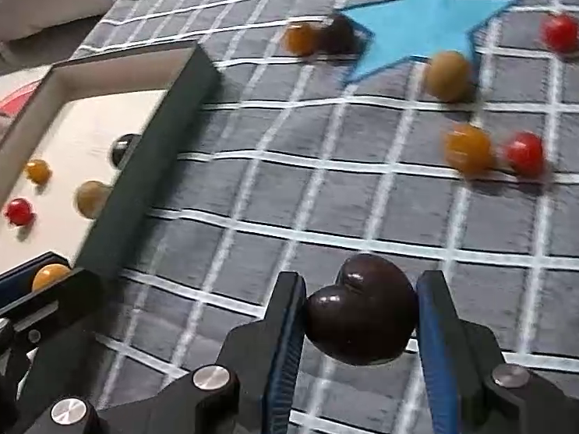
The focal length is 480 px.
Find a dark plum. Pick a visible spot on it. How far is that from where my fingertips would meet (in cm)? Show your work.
Where the fingertips would meet: pixel (362, 299), depth: about 12.9 cm
Dark plum: pixel (361, 319), depth: about 10.7 cm
Forward = object depth - fingertip depth = 10.7 - 12.9 = -2.2 cm
Right of the fingertips: about 0.0 cm
Down from the fingertips: about -0.1 cm
Straight-line distance = sqrt(forward^2 + right^2 + down^2) = sqrt((-2.2)^2 + 0.0^2 + (-0.1)^2) = 2.2 cm
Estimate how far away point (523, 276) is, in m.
0.191
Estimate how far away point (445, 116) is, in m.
0.254
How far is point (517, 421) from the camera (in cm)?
6.6
